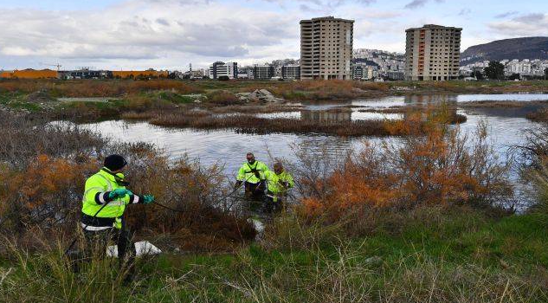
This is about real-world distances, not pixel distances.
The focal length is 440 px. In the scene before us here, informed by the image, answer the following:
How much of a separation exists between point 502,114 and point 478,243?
3696 centimetres

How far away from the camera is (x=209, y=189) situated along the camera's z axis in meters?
9.88

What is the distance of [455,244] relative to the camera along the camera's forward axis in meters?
7.08

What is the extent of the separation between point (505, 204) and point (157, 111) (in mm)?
34998

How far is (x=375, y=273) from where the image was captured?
17.8ft

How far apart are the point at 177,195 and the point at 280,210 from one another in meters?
2.73

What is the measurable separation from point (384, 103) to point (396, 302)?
54.7 m

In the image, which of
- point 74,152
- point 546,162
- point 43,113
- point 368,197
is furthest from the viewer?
point 43,113

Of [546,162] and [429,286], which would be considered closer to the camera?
[429,286]

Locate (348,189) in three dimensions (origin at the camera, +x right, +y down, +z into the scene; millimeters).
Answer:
(1591, 805, 9480)

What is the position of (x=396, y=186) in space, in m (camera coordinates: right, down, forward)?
(3.04, 0.87, 10.99)

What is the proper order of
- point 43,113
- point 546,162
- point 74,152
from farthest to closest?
point 43,113
point 74,152
point 546,162

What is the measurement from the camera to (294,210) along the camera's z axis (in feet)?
25.9

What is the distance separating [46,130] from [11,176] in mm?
10328

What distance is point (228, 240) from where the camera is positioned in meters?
8.63

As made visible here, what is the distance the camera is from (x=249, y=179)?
12293mm

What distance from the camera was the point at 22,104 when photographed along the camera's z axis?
36197 millimetres

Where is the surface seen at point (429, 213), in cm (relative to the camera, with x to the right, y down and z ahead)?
(298, 118, 848)

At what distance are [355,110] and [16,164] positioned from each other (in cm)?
3730

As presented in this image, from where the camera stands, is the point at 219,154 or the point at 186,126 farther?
the point at 186,126

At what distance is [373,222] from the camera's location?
807 centimetres

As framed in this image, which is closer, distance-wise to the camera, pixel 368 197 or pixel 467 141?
pixel 368 197

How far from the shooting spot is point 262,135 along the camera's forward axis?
91.1 ft
